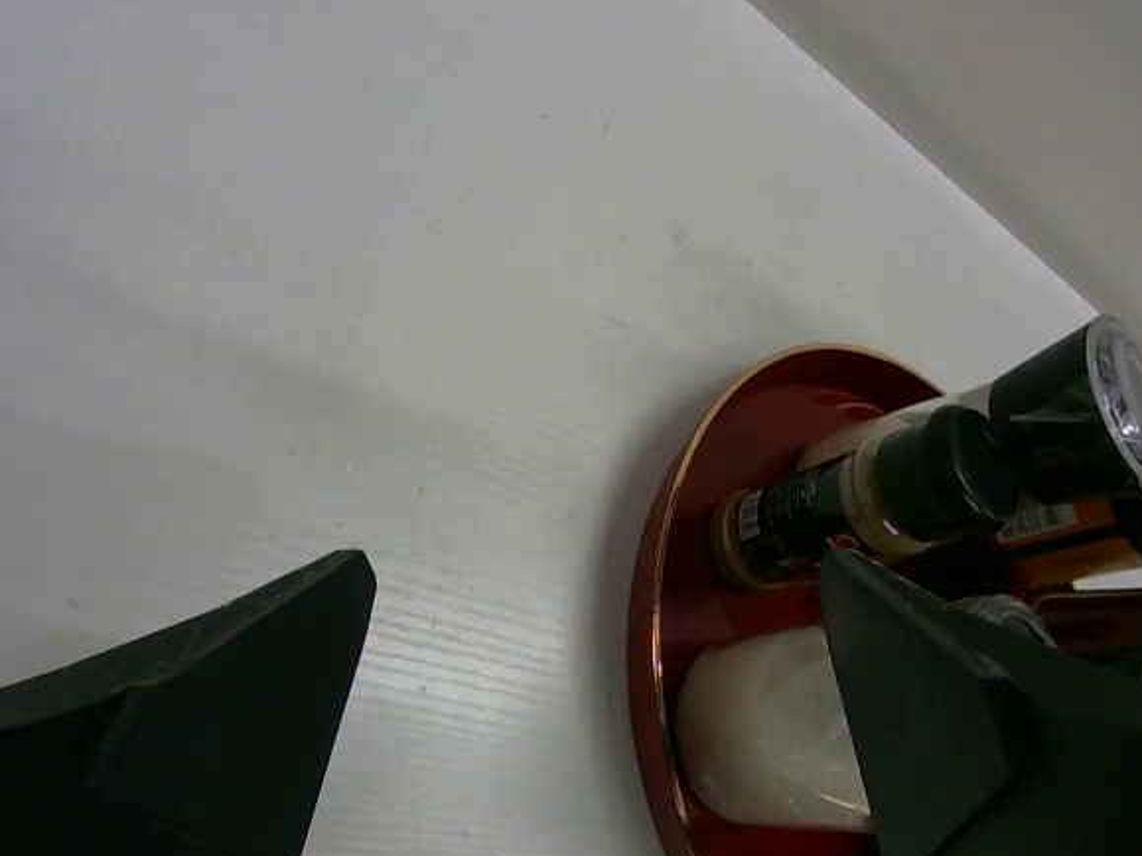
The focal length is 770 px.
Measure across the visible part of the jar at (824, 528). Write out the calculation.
Physical size ≈ 10.7 cm
Opposite edges: (722, 571), (1004, 454)
Size in the image = √((1004 - 722)² + (571 - 454)²) = 305 px
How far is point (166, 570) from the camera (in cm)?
19.3
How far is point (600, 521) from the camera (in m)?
0.277
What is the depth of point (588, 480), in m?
0.280
